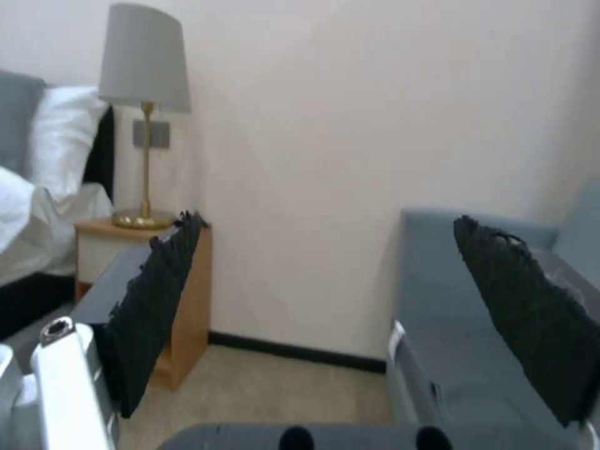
1. Identify the one closer to the camera: pixel (x=427, y=325) or pixel (x=377, y=362).
In this photo, of pixel (x=427, y=325) and pixel (x=377, y=362), the one closer to the camera is pixel (x=427, y=325).
2. What's the depth to pixel (x=349, y=138)?
Seen from the camera, pixel (x=349, y=138) lies at a depth of 1.288 meters.
3. What is the distance between the camera and pixel (x=367, y=400)?
The photo places pixel (x=367, y=400) at a depth of 1.191 meters.
